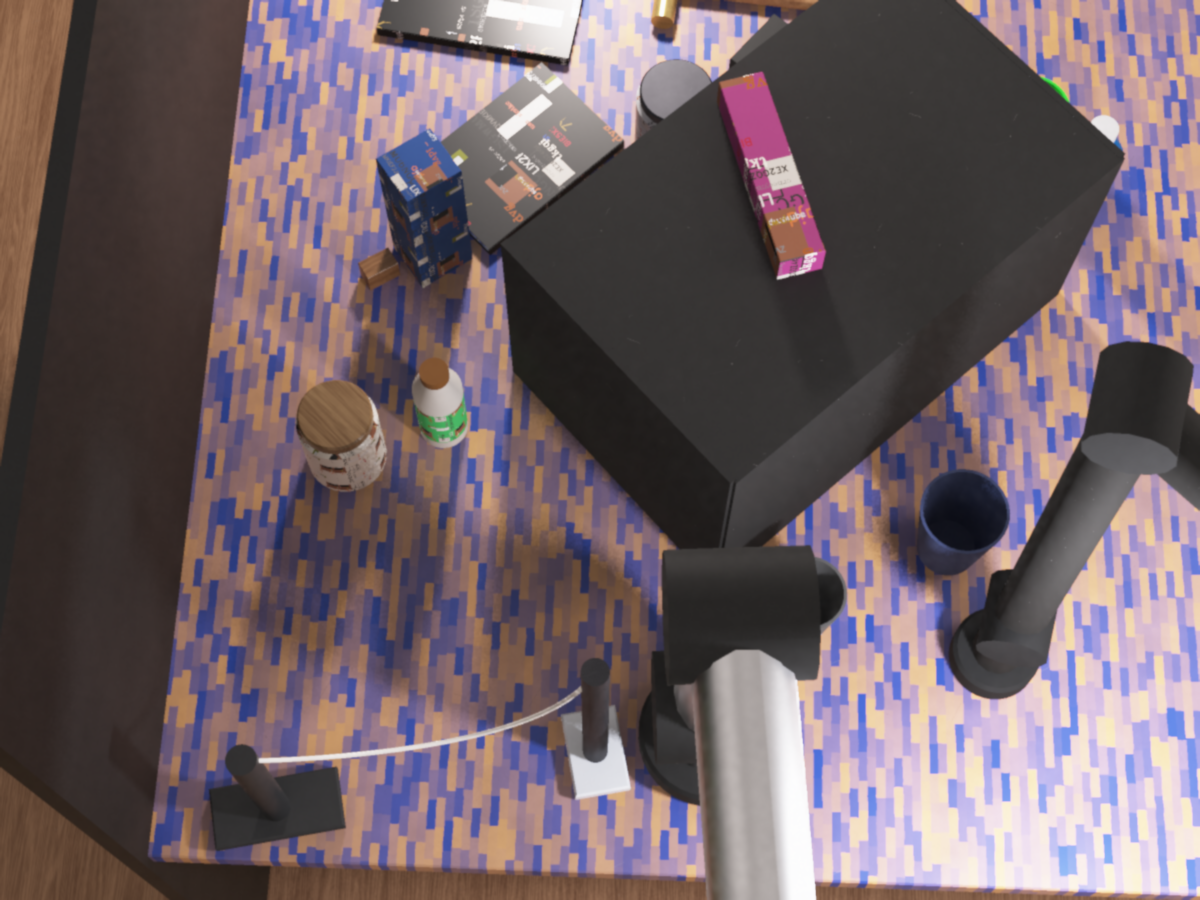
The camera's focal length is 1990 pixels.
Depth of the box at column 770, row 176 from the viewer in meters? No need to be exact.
around 1.9 m
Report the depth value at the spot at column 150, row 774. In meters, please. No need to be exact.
around 2.0 m
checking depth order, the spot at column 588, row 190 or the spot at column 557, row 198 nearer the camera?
the spot at column 588, row 190
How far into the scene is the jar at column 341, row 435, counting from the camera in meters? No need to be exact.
around 2.0 m
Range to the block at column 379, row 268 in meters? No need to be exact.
around 2.2 m
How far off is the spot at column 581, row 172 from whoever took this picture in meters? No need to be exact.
around 2.2 m
